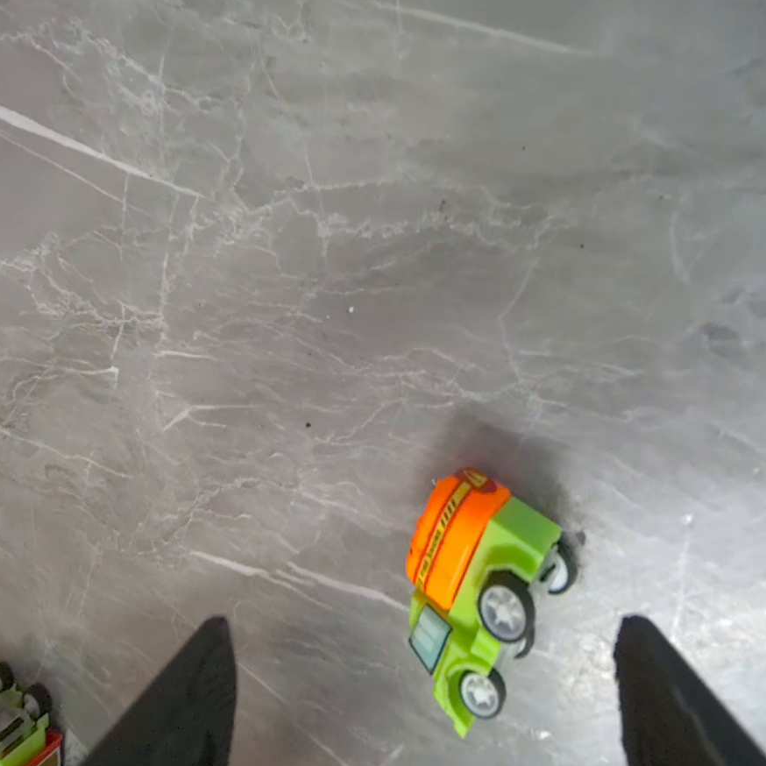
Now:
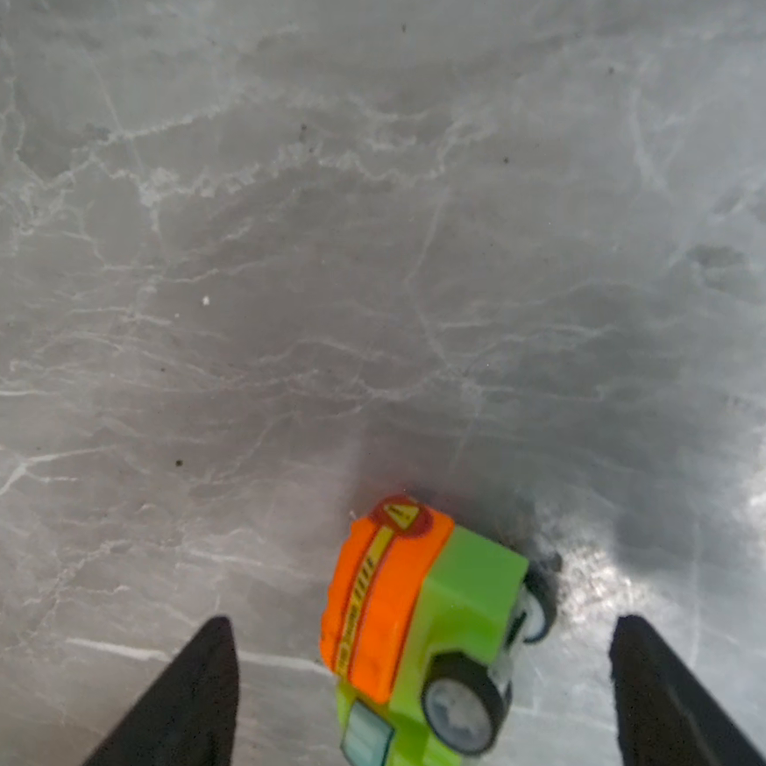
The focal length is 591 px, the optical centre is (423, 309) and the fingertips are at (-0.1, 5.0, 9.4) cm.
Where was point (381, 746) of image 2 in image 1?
[441, 638]
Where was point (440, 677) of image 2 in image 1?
[494, 585]
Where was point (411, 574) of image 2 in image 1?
[481, 516]
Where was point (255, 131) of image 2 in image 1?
[408, 199]
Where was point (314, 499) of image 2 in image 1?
[406, 466]
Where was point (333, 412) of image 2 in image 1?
[431, 403]
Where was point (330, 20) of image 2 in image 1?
[474, 135]
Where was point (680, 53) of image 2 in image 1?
[708, 194]
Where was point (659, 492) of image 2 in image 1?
[662, 495]
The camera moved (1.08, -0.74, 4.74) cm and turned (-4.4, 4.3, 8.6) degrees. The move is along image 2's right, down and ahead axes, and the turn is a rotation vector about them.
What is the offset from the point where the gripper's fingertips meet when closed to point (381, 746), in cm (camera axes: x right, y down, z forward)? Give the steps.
Same point in image 1: (441, 638)
Lens distortion: small
With the camera's turn undone = (441, 638) rotated by (4.4, -4.3, -8.6) degrees = (441, 578)
Shift in y = 578 - 746 = -168 px
Pixels from centre = 578 - 309 = 269 px
Depth = (focal length × move down - pixels from centre × move ahead) / shift = (591 × (-0.74) - 269 × 4.74) / (-168) = (-437.34 - 1275.06) / (-168) = -1712.4 / (-168) = 10.2 cm
Right of the camera ≈ -0.7 cm
Down from the camera ≈ 7.1 cm
Offset = (right, down, depth) - fingertips = (-0.7, 7.1, 10.2) - (-0.1, 5.0, 9.4) = (-0.6, 2.1, 0.8) cm
Is that point where the fingertips would close? no
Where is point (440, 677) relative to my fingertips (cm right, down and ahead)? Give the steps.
Same point in image 1: (494, 585)
Lens distortion: small
With the camera's turn undone = (494, 585) rotated by (4.4, -4.3, -8.6) degrees = (483, 520)
Shift in y = 520 - 677 = -157 px
Pixels from centre = 520 - 309 = 211 px
Depth = (focal length × move down - pixels from centre × move ahead) / shift = (591 × (-0.74) - 211 × 4.74) / (-157) = (-437.34 - 1000.14) / (-157) = -1437.48 / (-157) = 9.2 cm
Right of the camera ≈ 0.3 cm
Down from the camera ≈ 5.4 cm
Offset = (right, down, depth) - fingertips = (0.3, 5.4, 9.2) - (-0.1, 5.0, 9.4) = (0.4, 0.4, -0.2) cm
Is that point where the fingertips would close? yes
